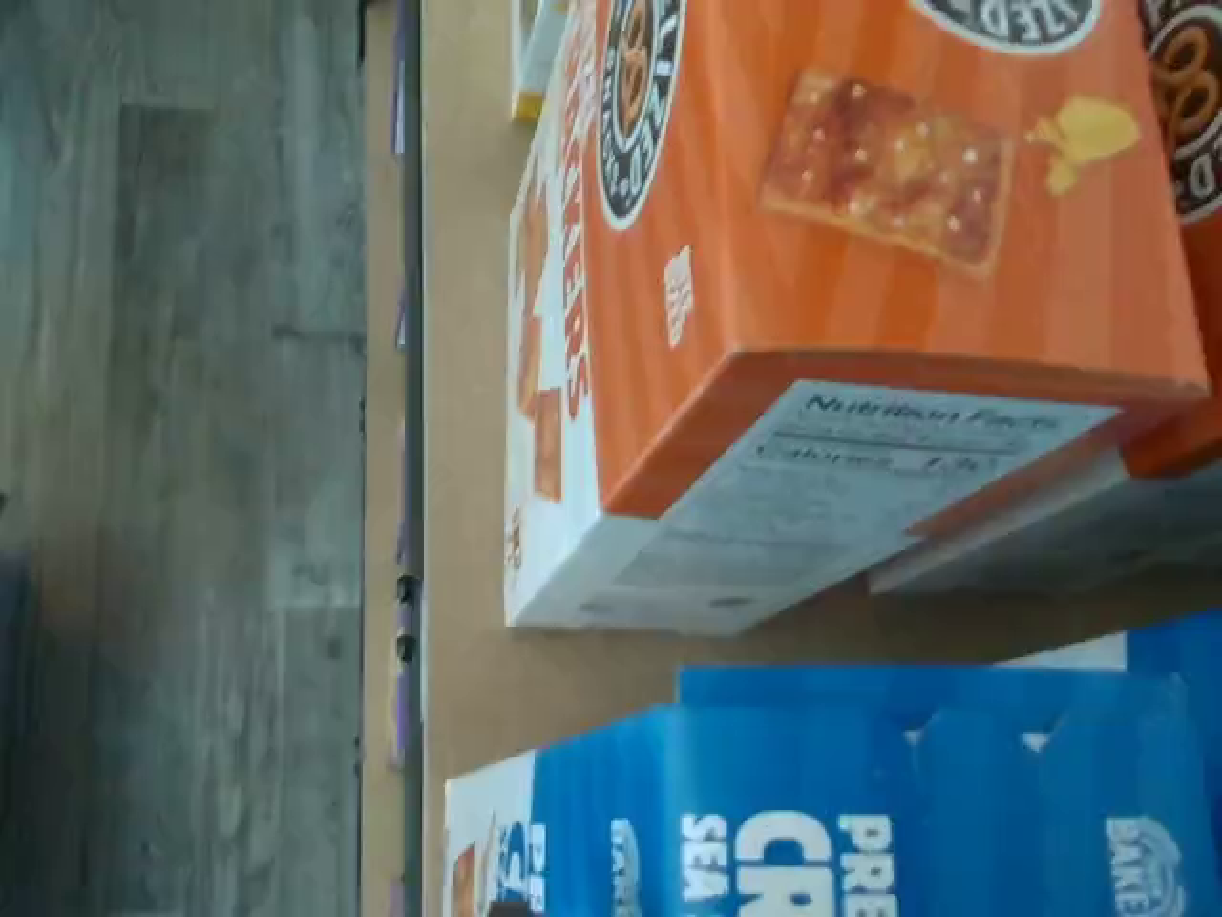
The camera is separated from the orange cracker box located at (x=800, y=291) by 147mm.
